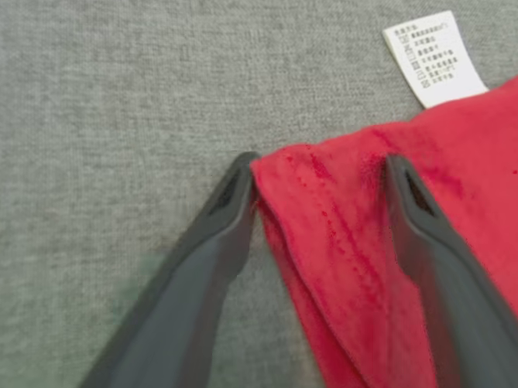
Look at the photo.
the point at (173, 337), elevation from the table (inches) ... 0.7
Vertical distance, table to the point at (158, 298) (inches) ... 0.6
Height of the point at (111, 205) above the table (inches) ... 0.0
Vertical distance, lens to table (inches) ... 3.5
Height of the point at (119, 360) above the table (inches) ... 0.8
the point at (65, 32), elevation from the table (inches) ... 0.0
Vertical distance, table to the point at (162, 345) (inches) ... 0.7
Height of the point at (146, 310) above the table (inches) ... 0.7
